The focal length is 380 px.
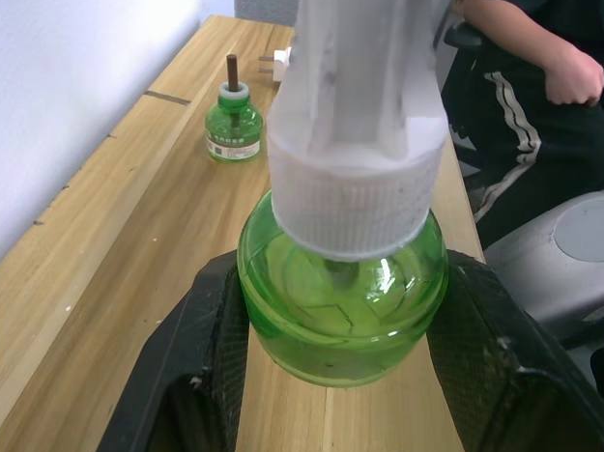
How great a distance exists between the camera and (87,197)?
245mm

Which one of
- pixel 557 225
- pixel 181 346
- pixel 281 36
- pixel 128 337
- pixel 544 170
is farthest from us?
pixel 544 170

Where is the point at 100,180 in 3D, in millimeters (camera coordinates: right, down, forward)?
(-136, -31, 256)

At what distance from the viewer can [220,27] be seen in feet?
1.48

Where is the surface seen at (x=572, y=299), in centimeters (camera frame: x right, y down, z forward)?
(20.5, 5.6, 28.4)

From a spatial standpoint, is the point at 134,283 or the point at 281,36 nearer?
the point at 134,283

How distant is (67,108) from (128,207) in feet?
0.24

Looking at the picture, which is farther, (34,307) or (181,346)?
(34,307)

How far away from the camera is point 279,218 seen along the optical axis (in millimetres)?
65

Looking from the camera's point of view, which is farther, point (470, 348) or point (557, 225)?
point (557, 225)

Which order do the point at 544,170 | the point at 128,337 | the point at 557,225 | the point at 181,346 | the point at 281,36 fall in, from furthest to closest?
the point at 544,170 → the point at 281,36 → the point at 557,225 → the point at 128,337 → the point at 181,346

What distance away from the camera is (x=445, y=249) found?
0.255ft

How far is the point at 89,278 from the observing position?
20.4 centimetres

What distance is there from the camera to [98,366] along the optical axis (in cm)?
17.3

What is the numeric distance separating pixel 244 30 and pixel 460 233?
0.35 metres

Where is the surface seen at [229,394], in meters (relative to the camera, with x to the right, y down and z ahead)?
(-0.013, 0.029, 0.066)

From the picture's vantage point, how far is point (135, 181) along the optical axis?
0.850ft

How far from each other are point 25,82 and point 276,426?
0.22 metres

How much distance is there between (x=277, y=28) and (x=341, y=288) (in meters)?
0.47

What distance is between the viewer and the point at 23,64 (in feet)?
0.66

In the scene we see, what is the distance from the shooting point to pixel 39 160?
0.22m

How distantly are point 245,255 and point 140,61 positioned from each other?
310 mm

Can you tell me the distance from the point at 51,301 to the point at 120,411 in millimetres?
172
